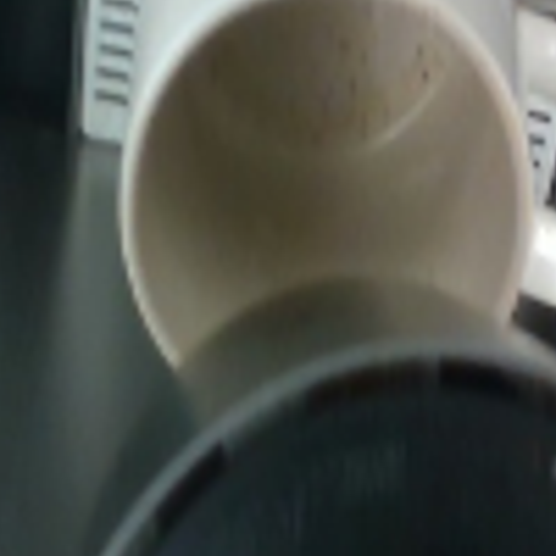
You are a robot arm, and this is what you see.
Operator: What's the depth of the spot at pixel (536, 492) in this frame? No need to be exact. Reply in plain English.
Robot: Roughly 0.17 metres.
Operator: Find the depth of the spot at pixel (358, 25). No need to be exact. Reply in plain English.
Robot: Around 0.39 metres.
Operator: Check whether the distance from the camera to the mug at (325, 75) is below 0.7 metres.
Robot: Yes
